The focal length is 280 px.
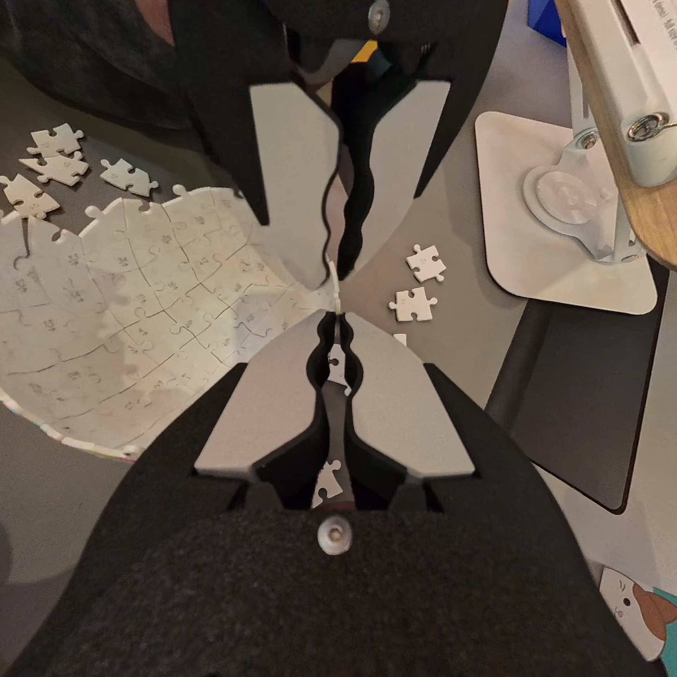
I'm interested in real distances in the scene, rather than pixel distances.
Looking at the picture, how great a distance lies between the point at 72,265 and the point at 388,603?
173 millimetres

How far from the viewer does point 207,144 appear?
23.3 cm

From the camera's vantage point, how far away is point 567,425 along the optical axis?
216 mm

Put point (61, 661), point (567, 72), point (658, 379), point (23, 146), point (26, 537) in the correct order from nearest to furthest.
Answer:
point (61, 661) < point (26, 537) < point (23, 146) < point (658, 379) < point (567, 72)

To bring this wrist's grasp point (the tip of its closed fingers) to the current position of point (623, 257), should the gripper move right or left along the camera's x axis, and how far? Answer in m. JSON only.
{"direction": "right", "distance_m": 0.249}

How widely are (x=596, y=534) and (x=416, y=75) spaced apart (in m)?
0.28

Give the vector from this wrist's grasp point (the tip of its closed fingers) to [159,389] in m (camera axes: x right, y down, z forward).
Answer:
(-0.101, 0.039, 0.017)

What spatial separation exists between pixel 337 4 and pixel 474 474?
111 mm

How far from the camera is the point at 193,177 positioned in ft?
0.77

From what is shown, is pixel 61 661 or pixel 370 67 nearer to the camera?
pixel 61 661

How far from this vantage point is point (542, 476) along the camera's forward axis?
20.2cm

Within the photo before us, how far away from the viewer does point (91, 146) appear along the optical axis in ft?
0.75

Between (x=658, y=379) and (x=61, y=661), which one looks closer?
(x=61, y=661)

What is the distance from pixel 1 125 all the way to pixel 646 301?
22.22 inches

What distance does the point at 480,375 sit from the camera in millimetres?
219

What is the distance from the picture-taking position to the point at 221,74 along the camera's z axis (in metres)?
0.07

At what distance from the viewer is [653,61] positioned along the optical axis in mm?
133

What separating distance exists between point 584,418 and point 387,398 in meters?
0.23

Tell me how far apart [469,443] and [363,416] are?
2.7 centimetres

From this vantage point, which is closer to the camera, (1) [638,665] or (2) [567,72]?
(1) [638,665]

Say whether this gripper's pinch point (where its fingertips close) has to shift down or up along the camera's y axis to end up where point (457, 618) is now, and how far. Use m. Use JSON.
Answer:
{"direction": "down", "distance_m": 0.050}

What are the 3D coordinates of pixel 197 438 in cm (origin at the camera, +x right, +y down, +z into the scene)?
(-3.5, 2.4, 6.9)

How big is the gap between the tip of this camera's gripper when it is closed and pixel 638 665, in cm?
12.5

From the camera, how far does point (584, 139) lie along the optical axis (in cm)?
28.9

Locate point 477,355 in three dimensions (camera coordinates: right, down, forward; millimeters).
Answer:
(110, 13, 224)

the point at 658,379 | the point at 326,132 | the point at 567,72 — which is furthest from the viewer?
the point at 567,72

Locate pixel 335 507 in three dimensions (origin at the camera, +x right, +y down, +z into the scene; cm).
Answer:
(-0.2, 10.5, 17.5)
